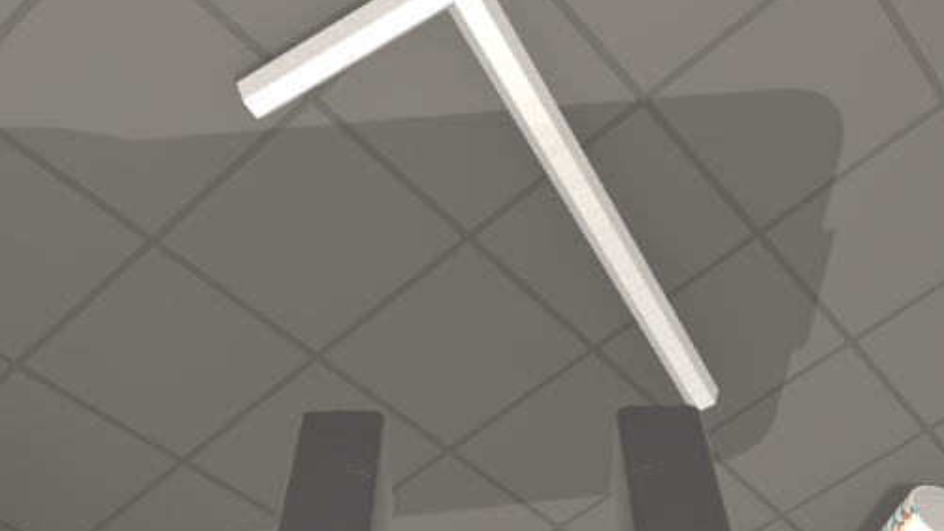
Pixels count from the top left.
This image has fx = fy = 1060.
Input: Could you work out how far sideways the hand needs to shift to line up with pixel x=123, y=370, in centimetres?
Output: Left: 5.0 cm.
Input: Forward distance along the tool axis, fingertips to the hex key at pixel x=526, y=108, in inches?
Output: 0.9 in.
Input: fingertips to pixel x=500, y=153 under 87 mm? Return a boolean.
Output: True
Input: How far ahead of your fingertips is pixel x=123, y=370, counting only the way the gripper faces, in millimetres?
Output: 24 mm.
